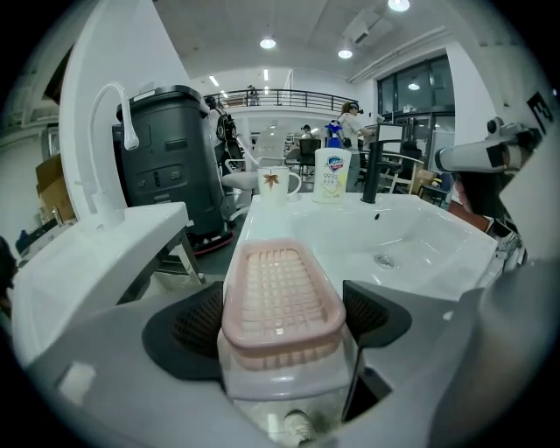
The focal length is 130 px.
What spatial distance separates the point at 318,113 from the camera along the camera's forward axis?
167.50 inches

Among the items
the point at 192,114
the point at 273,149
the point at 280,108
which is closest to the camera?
the point at 192,114

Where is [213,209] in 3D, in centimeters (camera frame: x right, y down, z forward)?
(-43.5, -8.0, 77.4)

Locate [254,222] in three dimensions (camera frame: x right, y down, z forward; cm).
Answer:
(-5.4, 0.1, 25.3)

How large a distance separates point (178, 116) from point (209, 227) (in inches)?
26.16

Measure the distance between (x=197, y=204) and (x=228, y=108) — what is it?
19.454 ft

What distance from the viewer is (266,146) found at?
1.15 meters

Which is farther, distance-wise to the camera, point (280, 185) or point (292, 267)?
point (280, 185)

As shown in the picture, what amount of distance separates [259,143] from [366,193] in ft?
4.02

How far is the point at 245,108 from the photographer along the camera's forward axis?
4166mm

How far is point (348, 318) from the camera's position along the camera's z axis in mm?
79

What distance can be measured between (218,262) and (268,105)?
6103 mm

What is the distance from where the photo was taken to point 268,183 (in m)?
0.29

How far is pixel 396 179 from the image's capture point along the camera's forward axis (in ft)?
4.45

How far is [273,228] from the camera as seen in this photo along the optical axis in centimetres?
23.7

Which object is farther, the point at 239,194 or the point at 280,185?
the point at 239,194

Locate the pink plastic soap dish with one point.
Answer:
(283, 294)

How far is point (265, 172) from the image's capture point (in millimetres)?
281
